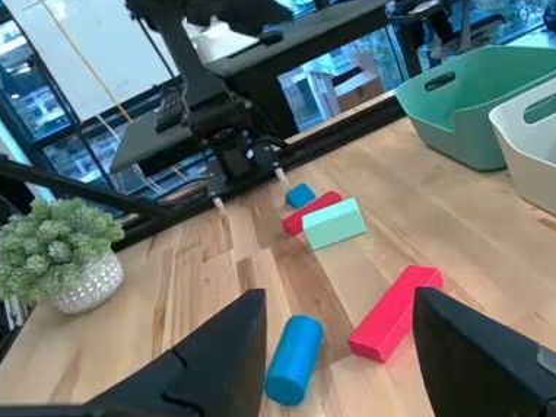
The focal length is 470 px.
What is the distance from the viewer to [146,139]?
1.220 metres

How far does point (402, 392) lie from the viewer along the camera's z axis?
298mm

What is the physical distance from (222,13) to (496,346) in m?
0.540

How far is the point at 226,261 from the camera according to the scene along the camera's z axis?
577 millimetres

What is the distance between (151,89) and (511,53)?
3162mm

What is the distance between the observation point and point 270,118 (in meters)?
1.144

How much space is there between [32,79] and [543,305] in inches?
150.51

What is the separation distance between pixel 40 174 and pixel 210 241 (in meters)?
0.299

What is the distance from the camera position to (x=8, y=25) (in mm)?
3318

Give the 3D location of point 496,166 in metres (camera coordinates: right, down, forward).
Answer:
(0.232, -0.044, 0.490)

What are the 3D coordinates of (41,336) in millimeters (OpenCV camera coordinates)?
(-300, 163, 608)

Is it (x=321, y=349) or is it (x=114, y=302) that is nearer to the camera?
(x=321, y=349)

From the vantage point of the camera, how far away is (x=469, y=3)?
291.9 cm

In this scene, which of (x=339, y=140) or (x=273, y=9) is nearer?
(x=273, y=9)

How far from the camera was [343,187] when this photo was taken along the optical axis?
629mm

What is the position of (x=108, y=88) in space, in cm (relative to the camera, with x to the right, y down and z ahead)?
(-118.4, -84.3, 341.2)

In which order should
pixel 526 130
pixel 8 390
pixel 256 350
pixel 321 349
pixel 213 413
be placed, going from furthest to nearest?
pixel 8 390 → pixel 526 130 → pixel 321 349 → pixel 256 350 → pixel 213 413

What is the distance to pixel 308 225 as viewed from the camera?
50.3 cm

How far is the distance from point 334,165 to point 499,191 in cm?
29.6

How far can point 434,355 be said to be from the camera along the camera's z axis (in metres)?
0.088

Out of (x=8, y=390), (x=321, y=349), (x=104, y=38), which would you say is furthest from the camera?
(x=104, y=38)

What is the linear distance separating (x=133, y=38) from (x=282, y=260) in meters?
3.181

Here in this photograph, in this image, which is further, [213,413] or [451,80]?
[451,80]
